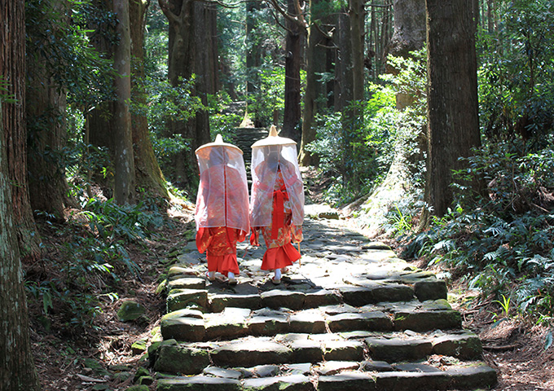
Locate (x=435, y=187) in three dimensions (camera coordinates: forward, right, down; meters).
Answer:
(7.45, 2.48, -0.12)

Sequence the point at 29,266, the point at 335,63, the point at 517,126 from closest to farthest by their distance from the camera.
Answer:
1. the point at 29,266
2. the point at 517,126
3. the point at 335,63

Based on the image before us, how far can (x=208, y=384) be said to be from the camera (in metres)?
3.77

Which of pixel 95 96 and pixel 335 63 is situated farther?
pixel 335 63

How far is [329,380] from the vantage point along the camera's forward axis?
3.86 meters

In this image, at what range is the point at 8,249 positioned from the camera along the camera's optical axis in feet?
9.71

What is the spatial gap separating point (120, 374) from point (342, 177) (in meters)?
11.0

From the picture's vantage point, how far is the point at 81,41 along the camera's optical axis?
249 inches

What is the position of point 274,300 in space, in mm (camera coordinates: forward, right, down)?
(5266, -23, 1158)

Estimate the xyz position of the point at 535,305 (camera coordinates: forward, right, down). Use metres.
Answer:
(4.82, 2.62, 1.11)

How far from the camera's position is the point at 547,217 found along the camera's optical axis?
5.79 metres

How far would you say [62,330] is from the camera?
14.8ft

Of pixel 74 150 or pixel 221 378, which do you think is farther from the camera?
pixel 74 150

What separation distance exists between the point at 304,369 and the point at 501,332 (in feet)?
7.37

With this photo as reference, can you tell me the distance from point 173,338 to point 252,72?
99.7 ft

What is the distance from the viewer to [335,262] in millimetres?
6918

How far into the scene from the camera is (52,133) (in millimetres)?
6305

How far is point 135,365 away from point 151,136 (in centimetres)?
873

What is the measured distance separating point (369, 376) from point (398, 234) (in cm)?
471

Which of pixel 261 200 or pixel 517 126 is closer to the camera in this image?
pixel 261 200

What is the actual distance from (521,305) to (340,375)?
220 centimetres

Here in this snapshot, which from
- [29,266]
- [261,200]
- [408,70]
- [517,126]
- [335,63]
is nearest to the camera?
[29,266]

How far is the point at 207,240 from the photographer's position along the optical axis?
6016 millimetres
